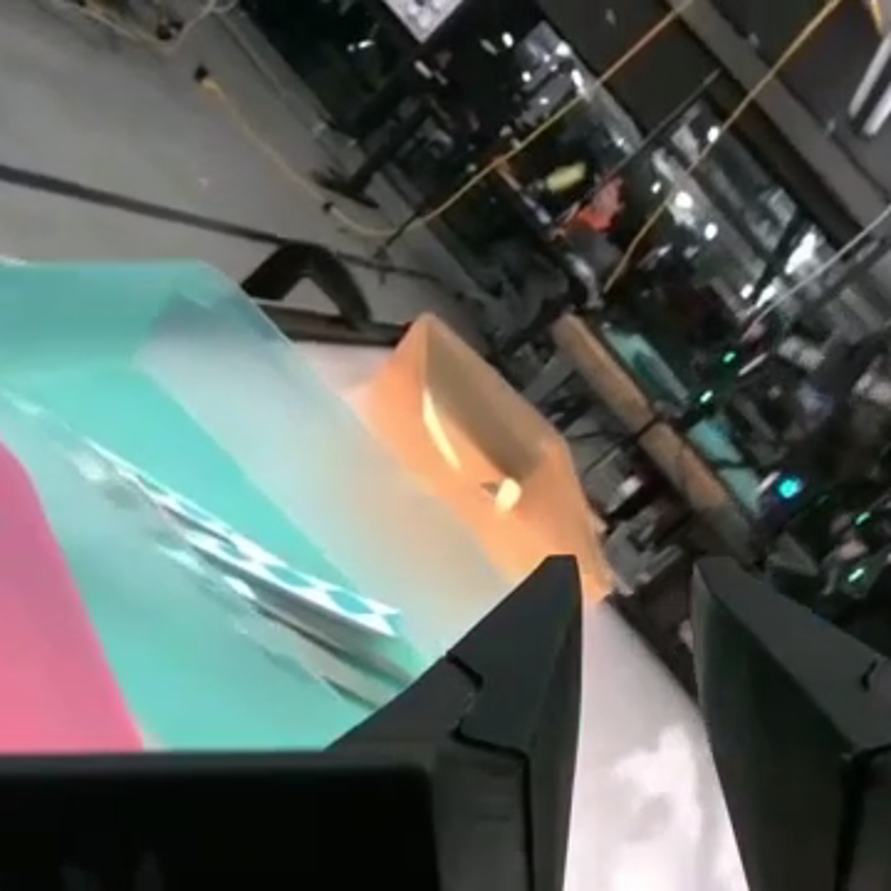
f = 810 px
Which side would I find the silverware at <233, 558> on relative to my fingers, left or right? I'm going with left.
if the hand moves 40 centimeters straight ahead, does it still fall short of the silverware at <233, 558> No.
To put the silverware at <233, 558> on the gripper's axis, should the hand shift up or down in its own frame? Move down.
